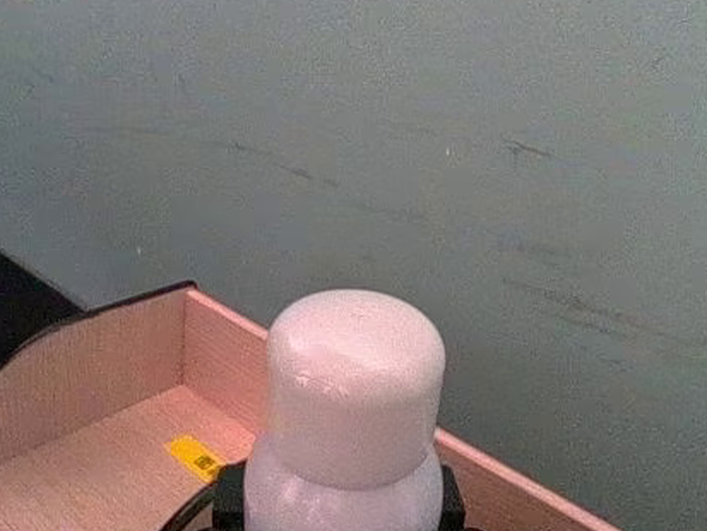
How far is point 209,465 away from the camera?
287mm

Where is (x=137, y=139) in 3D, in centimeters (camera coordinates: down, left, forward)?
(-8.8, 15.1, 46.2)

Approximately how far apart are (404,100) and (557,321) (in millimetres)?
124

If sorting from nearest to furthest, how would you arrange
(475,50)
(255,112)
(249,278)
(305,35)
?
1. (475,50)
2. (305,35)
3. (255,112)
4. (249,278)

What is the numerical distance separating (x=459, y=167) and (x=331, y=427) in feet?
0.717

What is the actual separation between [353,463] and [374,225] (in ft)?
0.795

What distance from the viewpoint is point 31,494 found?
0.838ft

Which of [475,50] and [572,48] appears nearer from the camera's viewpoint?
[572,48]

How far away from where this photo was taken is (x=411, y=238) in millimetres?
342

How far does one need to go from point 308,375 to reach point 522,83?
0.693ft

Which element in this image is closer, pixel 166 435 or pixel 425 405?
pixel 425 405

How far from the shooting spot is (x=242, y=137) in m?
0.398

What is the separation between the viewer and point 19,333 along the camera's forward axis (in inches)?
20.16

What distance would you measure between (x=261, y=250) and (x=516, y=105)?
0.185 m

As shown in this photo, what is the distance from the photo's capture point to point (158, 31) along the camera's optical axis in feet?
1.375

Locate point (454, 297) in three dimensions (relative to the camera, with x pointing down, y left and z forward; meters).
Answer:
(0.016, -0.049, 0.336)

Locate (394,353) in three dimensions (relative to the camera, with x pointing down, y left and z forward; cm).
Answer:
(1.5, -0.7, 11.7)

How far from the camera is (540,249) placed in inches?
11.88

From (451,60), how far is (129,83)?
0.247 meters

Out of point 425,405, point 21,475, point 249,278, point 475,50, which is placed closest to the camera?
point 425,405

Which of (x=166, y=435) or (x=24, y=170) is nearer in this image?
(x=166, y=435)

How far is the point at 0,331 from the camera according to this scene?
50.8cm

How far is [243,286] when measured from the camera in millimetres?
432
